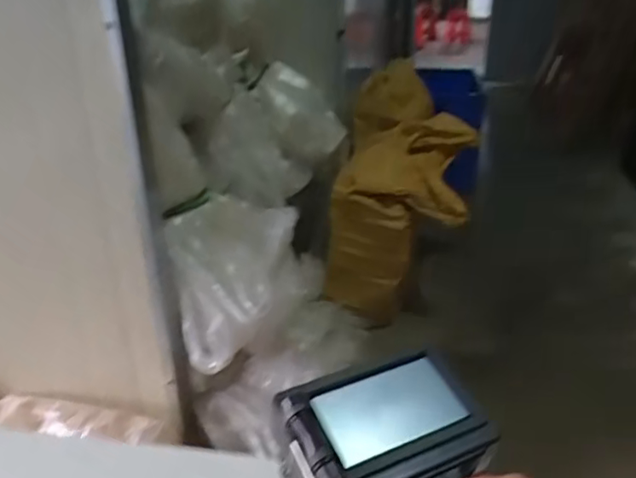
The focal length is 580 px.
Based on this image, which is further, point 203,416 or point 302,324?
point 302,324

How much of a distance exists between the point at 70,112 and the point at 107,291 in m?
0.329

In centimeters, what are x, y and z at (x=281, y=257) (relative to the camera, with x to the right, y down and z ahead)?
(-7.4, 3.7, 118.5)

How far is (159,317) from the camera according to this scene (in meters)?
1.099

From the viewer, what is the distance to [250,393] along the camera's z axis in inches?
48.56

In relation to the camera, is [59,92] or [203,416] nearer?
[59,92]

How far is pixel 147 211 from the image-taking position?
1.029 meters

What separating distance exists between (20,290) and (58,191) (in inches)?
10.18

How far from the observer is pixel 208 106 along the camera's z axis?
126.5cm

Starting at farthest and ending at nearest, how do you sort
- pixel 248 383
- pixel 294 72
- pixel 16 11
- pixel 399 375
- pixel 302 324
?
pixel 294 72 > pixel 302 324 > pixel 248 383 > pixel 16 11 > pixel 399 375

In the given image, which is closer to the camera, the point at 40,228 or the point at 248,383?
the point at 40,228

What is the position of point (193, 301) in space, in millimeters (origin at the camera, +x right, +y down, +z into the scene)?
(-235, 119, 1102)

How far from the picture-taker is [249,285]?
1.139 m

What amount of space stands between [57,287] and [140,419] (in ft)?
1.041

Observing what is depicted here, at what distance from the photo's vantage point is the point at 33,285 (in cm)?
112.2

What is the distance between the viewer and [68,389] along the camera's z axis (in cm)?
126.7

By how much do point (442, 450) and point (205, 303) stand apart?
78.5 cm

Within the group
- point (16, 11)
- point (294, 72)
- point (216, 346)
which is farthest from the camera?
point (294, 72)

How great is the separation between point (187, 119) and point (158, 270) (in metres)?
0.407

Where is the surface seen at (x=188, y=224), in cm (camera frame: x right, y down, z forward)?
(-25.4, -2.9, 114.3)

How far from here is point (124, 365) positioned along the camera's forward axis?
117.0 centimetres

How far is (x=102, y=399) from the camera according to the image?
4.102ft

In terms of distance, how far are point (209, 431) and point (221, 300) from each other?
0.337 meters
